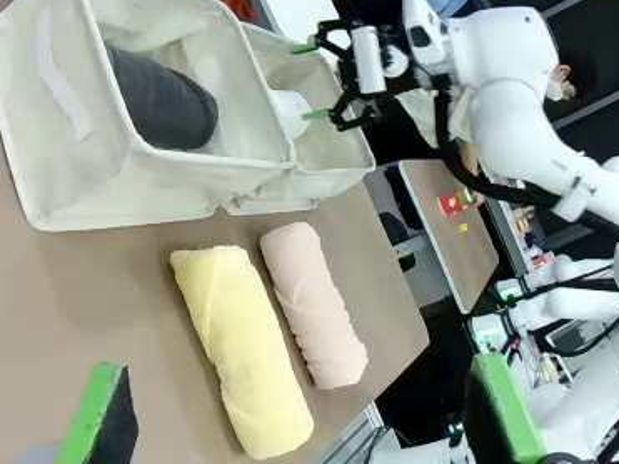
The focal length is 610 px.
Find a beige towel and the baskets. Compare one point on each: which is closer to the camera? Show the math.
Beige towel: pixel (312, 321), depth ≈ 73.6 cm
Baskets: pixel (92, 129), depth ≈ 44.8 cm
Depths: 44.8 < 73.6
Closer: baskets
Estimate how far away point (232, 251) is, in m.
0.60
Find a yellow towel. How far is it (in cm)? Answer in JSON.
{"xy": [246, 356], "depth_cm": 56.9}
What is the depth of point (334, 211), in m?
1.06
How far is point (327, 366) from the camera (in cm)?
73.1
